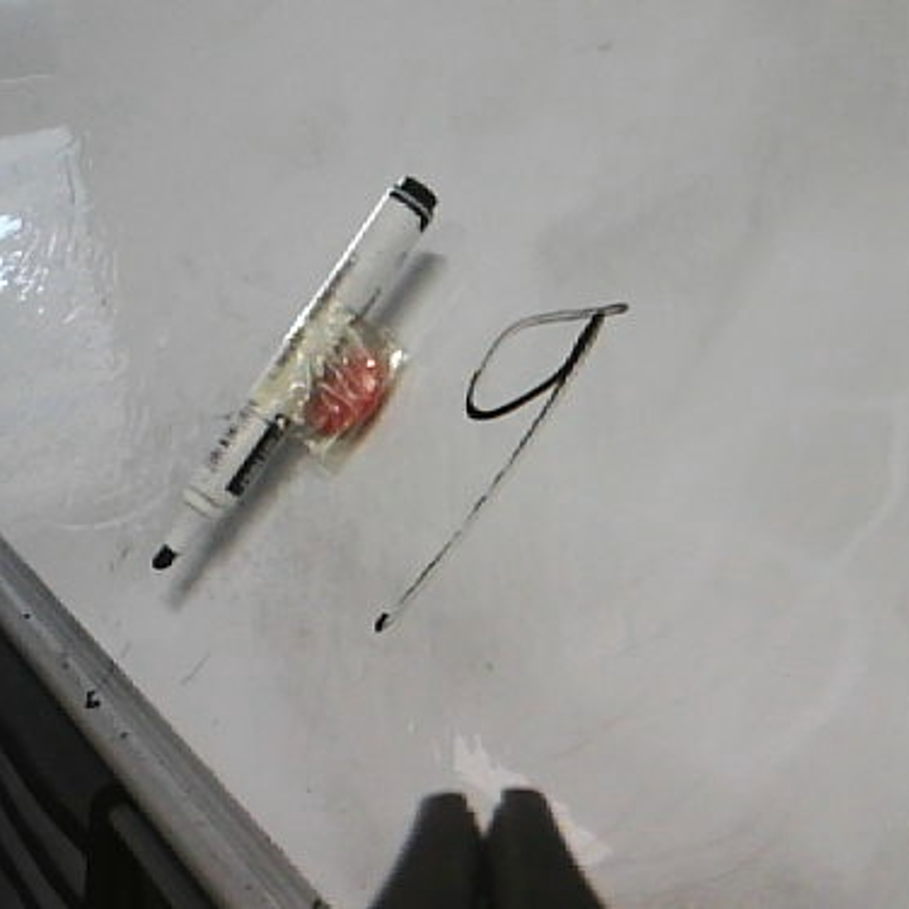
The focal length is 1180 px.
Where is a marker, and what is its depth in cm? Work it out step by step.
Pixel: (322, 385)
Edge pixels: (270, 363), (359, 422)
Span in the image = √((359 − 270)² + (422 − 363)²) = 107 px
Real span ≈ 3.2 cm
Distance = focal length × real span ÷ span in the image = 1180 × 3.2 ÷ 107 = 35.3 cm
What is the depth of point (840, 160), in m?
0.302
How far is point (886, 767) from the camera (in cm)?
23.1
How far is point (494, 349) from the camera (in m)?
0.341
